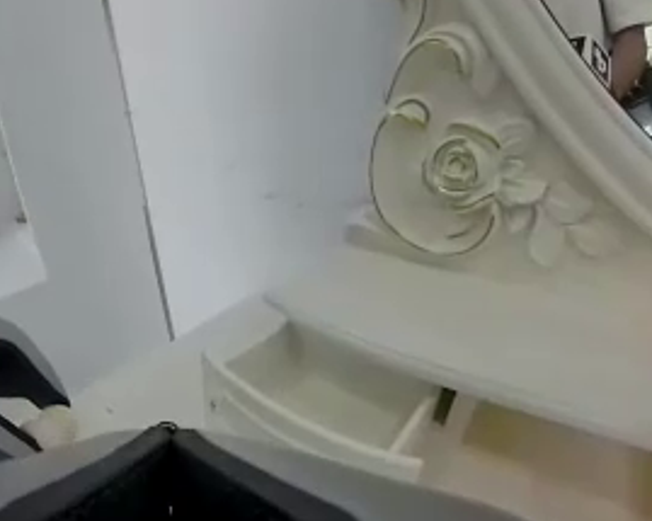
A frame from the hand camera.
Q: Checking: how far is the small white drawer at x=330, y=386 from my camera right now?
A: Seen from the camera, the small white drawer at x=330, y=386 lies at a depth of 34 centimeters.
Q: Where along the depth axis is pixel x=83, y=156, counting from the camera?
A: The scene depth at pixel x=83, y=156 is 56 centimeters.
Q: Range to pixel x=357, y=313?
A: Judging by eye, pixel x=357, y=313 is 30 centimeters from the camera.
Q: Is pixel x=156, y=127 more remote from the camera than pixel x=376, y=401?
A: Yep.
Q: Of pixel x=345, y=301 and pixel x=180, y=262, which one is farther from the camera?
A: Of pixel x=180, y=262 and pixel x=345, y=301, the camera is farther from pixel x=180, y=262.
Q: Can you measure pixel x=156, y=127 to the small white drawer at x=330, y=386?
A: Taking depth into account, pixel x=156, y=127 and the small white drawer at x=330, y=386 are 53 centimeters apart.
